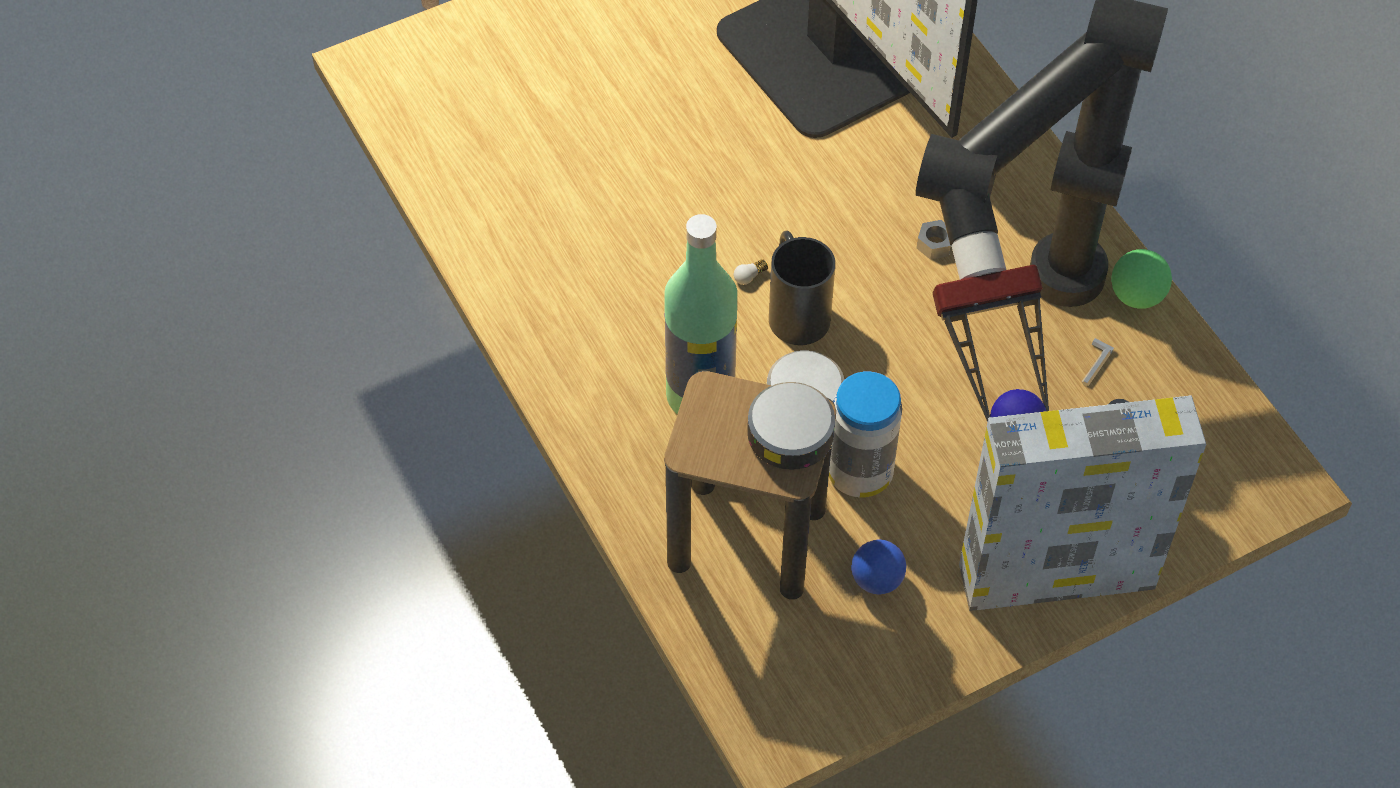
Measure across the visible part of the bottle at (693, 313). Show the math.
Actual span: about 7.3 cm
Endpoints: (665, 314), (736, 313)
Span in pixels = sqrt((736 - 665)^2 + (314 - 313)^2) = 71 px
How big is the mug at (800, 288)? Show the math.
Actual span: about 12.2 cm
Endpoints: (796, 344), (805, 237)
Span in pixels = sqrt((805 - 796)^2 + (344 - 237)^2) = 107 px
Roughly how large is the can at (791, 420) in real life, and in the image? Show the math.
Actual span: about 8.9 cm
Endpoints: (791, 382), (791, 469)
Span in pixels = 469 - 382 = 87 px
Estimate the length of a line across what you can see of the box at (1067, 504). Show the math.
Actual span: about 21.5 cm
Endpoints: (969, 515), (1189, 491)
Span in pixels = sqrt((1189 - 969)^2 + (515 - 491)^2) = 221 px
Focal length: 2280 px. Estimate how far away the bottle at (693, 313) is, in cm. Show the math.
Distance from the camera = focal length * actual span / span in pixels = 2280 * 7.3 / 71 = 234.4 cm
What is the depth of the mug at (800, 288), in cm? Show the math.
Distance from the camera = focal length * actual span / span in pixels = 2280 * 12.2 / 107 = 260.0 cm
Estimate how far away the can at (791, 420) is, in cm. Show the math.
Distance from the camera = focal length * actual span / span in pixels = 2280 * 8.9 / 87 = 233.2 cm
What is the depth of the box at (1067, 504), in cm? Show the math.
Distance from the camera = focal length * actual span / span in pixels = 2280 * 21.5 / 221 = 221.8 cm
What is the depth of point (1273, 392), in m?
3.283
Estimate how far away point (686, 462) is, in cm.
223.1
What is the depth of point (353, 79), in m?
2.767
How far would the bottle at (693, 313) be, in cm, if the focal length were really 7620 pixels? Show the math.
Distance from the camera = focal length * actual span / span in pixels = 7620 * 7.3 / 71 = 783.5 cm
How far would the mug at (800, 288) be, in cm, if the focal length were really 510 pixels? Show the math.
Distance from the camera = focal length * actual span / span in pixels = 510 * 12.2 / 107 = 58.1 cm
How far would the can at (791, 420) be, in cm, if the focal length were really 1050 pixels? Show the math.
Distance from the camera = focal length * actual span / span in pixels = 1050 * 8.9 / 87 = 107.4 cm
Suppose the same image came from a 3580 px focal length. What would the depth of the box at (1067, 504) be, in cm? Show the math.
Distance from the camera = focal length * actual span / span in pixels = 3580 * 21.5 / 221 = 348.3 cm
